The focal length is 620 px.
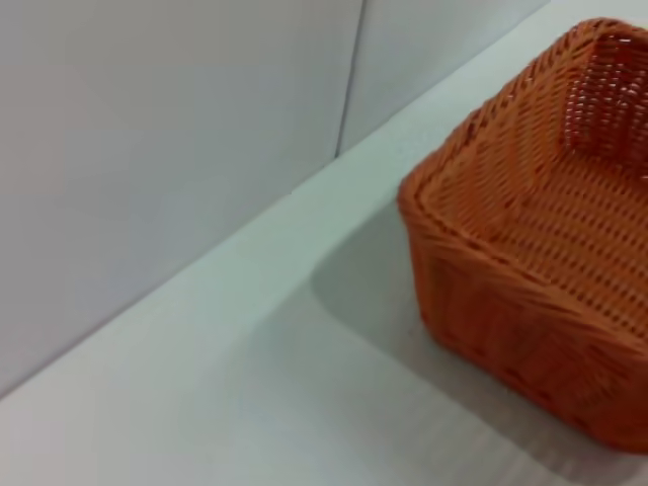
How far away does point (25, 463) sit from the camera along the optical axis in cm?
28.0

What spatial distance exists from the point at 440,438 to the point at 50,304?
7.85 inches

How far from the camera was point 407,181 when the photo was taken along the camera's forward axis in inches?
11.57

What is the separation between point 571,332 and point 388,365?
0.11 metres

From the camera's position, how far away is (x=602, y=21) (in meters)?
0.42

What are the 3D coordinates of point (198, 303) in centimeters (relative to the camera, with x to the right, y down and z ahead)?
(-6.7, 3.3, 34.9)

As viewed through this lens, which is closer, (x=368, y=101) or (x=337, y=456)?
(x=337, y=456)

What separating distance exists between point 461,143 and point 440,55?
0.20 m

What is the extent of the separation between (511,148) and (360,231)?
10.7 centimetres

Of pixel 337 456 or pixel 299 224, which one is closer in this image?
pixel 337 456

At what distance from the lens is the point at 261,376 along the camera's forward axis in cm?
32.2

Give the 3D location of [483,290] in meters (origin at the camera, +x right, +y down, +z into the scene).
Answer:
(0.073, 0.019, 0.271)

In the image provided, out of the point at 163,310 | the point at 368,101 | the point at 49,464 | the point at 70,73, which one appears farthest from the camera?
the point at 368,101

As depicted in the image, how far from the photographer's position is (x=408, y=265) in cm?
38.5

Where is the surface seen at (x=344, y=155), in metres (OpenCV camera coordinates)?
(0.020, -0.066, 0.452)

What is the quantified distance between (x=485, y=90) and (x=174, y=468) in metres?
0.40

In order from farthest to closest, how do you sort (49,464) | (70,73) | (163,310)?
(163,310) > (49,464) > (70,73)

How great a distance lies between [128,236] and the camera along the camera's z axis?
1.019 feet

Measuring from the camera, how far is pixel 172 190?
1.046 feet

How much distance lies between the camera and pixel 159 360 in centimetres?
32.2

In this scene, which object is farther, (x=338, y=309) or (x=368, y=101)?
(x=368, y=101)

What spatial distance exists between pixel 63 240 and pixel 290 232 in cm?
15.1

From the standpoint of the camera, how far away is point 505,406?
1.060 ft
